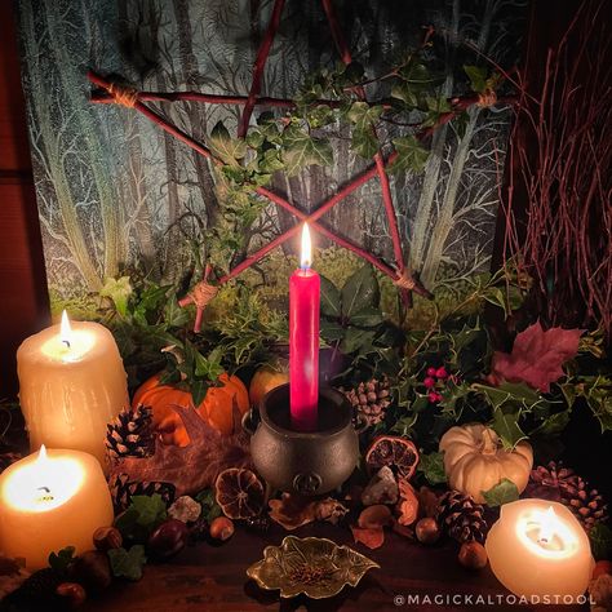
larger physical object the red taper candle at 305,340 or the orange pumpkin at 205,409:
red taper candle
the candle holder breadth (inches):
3
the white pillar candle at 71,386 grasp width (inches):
3
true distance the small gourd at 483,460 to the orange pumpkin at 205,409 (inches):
9
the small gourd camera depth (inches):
31
